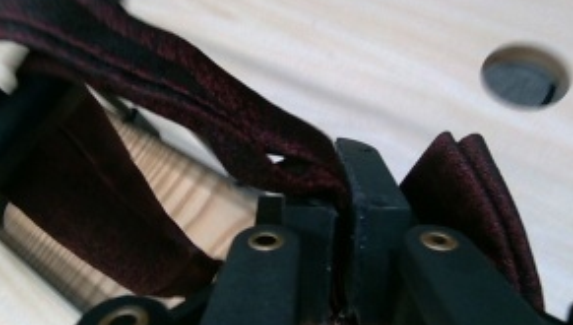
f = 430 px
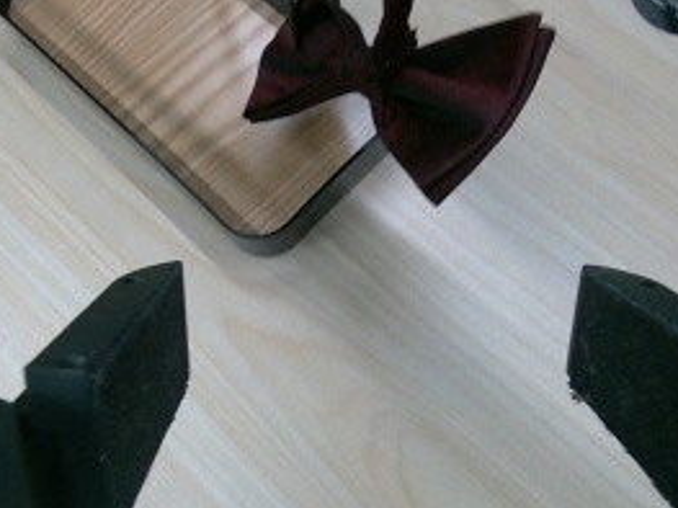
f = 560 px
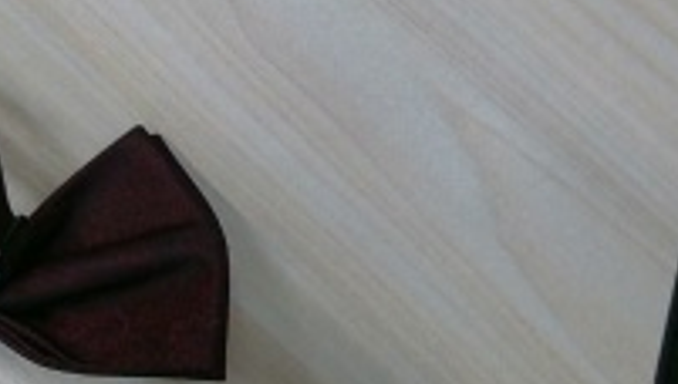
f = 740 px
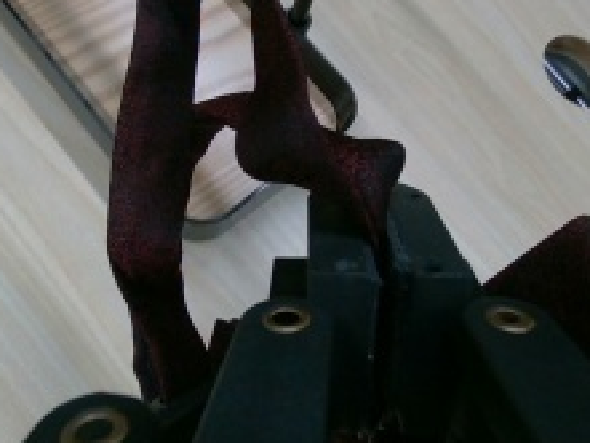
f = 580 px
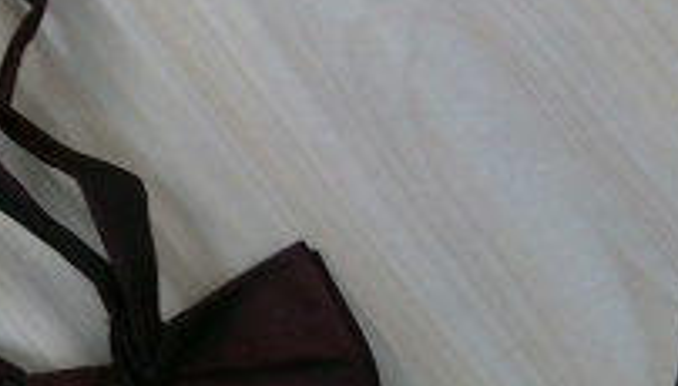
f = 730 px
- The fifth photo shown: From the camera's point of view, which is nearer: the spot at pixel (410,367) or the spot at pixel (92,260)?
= spot at pixel (92,260)
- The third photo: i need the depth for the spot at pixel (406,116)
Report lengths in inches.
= 7.1
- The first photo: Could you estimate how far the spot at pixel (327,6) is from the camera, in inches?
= 12.5
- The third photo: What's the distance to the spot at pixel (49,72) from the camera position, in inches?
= 6.6
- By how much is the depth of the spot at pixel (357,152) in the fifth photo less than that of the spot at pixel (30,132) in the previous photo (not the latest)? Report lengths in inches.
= 3.3
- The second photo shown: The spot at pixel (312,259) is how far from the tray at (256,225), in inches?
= 1.1
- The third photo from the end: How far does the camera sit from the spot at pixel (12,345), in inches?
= 5.6
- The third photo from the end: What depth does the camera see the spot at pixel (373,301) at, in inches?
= 6.8
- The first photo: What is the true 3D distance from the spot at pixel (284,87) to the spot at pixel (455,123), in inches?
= 4.4
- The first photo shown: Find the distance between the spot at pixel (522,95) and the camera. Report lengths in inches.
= 10.2
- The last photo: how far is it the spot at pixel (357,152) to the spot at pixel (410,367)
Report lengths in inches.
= 1.9
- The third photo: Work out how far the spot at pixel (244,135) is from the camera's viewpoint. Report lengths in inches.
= 6.8
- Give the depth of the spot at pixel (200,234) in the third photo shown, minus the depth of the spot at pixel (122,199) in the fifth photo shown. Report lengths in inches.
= 0.9
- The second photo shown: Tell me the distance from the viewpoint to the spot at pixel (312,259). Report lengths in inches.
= 9.8
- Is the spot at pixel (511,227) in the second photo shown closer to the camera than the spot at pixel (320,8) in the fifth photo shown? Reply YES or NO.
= NO
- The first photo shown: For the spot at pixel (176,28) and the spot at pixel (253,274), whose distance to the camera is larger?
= spot at pixel (176,28)
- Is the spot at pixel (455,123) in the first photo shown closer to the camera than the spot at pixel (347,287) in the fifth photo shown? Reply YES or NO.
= NO
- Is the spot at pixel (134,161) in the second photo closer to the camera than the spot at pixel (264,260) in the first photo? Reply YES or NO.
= NO
